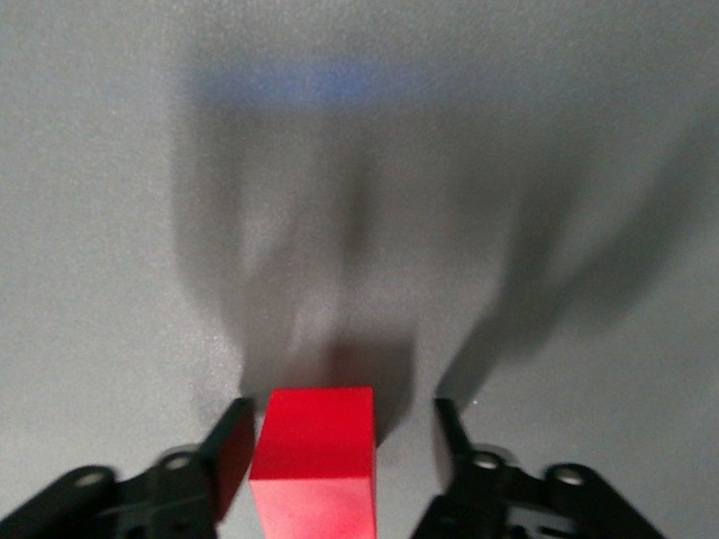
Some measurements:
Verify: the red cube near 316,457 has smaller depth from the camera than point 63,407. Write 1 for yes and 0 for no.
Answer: 1
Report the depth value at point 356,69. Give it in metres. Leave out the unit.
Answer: 0.099
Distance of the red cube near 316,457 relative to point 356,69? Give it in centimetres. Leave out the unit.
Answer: 9.9
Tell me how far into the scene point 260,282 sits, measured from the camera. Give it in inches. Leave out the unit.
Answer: 5.0
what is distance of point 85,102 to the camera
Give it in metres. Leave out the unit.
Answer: 0.104
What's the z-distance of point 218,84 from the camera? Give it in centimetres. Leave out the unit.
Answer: 10.2
